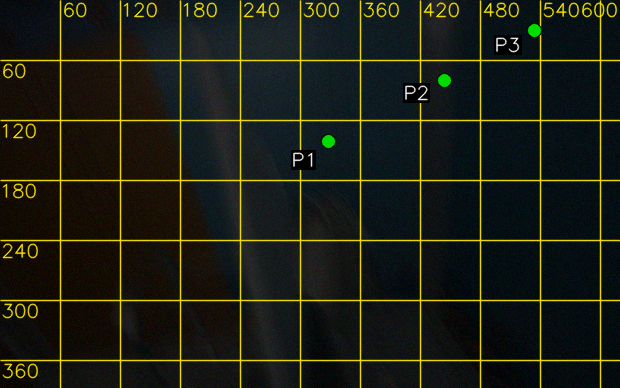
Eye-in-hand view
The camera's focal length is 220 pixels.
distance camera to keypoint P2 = 45.1 centimetres
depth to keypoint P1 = 52.4 centimetres
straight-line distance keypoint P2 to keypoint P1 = 26.6 centimetres
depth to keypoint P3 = 28.4 centimetres
